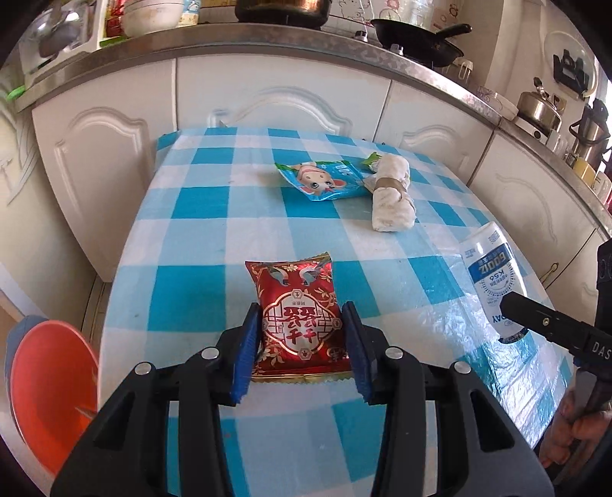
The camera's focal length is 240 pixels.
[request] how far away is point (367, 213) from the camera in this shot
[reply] About 26.0 cm.
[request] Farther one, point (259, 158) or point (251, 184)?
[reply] Point (259, 158).
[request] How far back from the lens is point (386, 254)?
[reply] About 21.8 cm.
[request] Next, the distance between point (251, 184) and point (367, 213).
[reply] About 13.6 cm.
